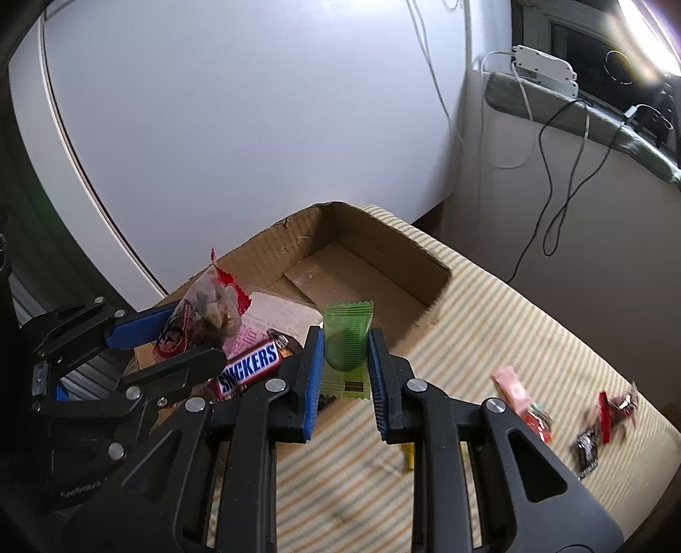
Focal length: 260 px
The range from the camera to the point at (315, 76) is 22.8 cm.
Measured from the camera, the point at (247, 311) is 22.2 cm away.
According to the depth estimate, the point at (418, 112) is 36.0 cm from the camera.
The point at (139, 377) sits 7.9 cm from the camera.
